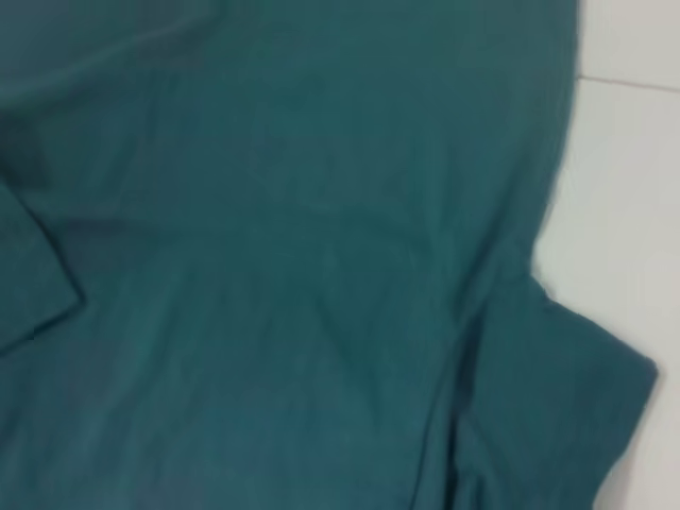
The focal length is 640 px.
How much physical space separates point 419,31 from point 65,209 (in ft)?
0.82

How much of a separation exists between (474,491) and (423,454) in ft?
0.09

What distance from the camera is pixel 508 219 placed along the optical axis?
1.174 feet

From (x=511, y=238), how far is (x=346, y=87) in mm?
144

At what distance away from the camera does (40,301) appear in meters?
0.36

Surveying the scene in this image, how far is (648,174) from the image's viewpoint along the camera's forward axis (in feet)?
1.20

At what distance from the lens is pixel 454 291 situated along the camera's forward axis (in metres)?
0.34

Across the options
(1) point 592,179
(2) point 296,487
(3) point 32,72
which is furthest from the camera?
(3) point 32,72

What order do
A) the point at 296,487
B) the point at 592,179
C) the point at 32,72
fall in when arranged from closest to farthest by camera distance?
the point at 296,487
the point at 592,179
the point at 32,72

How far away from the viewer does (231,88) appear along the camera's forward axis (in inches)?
16.33

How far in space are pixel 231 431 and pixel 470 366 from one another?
123 millimetres

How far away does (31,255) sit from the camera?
36.9cm

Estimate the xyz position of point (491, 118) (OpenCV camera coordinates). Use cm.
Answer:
(8.8, -8.4, 39.0)

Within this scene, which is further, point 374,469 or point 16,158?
point 16,158

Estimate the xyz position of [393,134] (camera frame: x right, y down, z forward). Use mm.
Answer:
(29, -75, 390)

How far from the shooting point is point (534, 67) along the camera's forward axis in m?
0.41

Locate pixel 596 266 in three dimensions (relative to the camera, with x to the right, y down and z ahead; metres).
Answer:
(0.133, 0.004, 0.344)

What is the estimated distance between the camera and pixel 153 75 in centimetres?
42.3

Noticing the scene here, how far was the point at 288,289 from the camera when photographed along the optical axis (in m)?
0.35

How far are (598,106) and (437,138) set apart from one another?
0.324 ft

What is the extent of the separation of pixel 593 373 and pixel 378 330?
106 mm

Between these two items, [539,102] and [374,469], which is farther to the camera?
[539,102]
